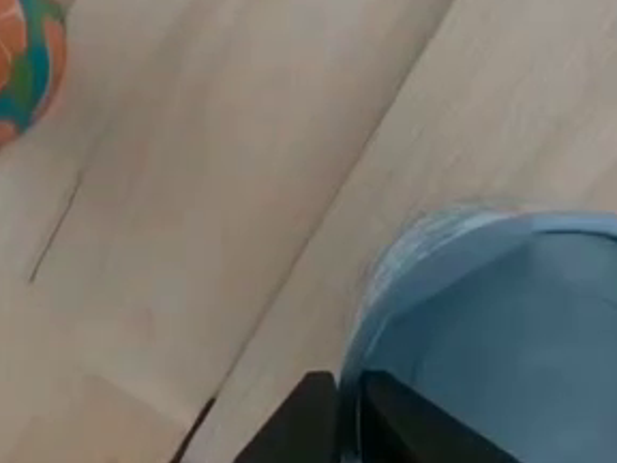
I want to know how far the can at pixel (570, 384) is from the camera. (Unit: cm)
11.2 cm

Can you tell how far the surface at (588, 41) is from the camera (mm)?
152 mm

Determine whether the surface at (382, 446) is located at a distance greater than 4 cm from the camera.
yes

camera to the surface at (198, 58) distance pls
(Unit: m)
0.203 m

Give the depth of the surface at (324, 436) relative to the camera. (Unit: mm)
77 mm

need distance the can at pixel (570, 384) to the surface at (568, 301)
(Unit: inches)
0.5 in

